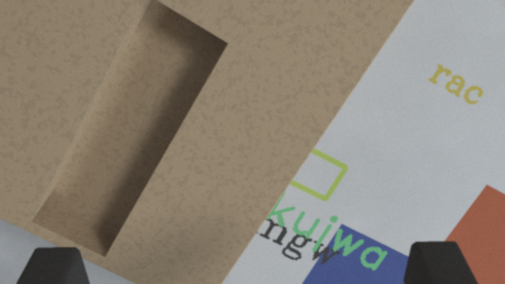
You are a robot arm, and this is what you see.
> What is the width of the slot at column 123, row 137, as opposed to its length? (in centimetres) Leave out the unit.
3.2
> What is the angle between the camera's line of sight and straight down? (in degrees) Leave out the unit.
18
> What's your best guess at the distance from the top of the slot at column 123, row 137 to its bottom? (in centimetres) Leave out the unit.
1.4
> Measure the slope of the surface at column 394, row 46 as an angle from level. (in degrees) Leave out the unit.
0
